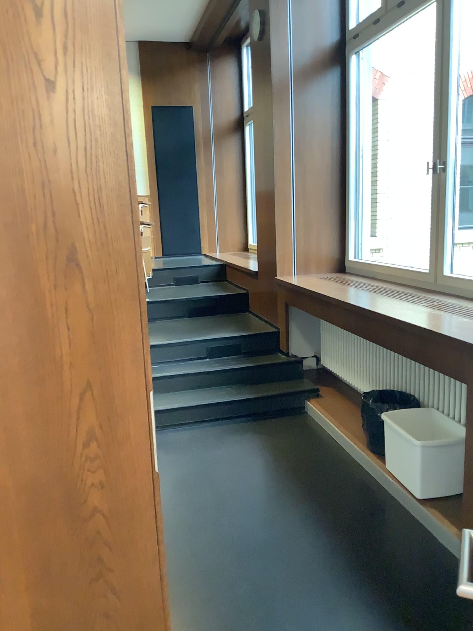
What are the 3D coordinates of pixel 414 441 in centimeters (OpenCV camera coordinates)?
(88, 65, 258)

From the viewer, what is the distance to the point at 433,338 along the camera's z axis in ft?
7.64

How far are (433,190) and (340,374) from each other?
1.70 m

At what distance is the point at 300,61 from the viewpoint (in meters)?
4.23

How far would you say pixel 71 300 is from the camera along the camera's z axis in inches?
46.9

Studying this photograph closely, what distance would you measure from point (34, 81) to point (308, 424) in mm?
3124

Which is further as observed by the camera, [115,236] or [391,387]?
[391,387]

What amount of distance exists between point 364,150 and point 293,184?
679 mm

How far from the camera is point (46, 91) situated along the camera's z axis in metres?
1.11

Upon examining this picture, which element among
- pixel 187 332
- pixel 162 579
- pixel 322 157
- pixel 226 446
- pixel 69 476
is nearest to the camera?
pixel 69 476

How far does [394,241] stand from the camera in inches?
188

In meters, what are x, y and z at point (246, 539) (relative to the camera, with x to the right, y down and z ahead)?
(0.05, 1.08, 2.44)

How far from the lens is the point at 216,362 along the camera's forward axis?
14.2ft

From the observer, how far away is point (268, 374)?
4.20 m

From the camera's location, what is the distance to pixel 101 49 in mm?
1114

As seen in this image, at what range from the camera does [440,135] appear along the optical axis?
3.12 meters

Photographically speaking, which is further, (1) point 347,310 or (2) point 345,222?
(2) point 345,222

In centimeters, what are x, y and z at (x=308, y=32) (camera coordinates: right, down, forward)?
(58, -221, 419)

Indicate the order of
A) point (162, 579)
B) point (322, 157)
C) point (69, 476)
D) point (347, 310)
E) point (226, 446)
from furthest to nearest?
point (322, 157)
point (226, 446)
point (347, 310)
point (162, 579)
point (69, 476)

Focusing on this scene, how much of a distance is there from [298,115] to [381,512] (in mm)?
3117

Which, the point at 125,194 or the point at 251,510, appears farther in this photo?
the point at 251,510

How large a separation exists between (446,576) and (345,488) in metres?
0.77

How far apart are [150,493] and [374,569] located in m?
1.35
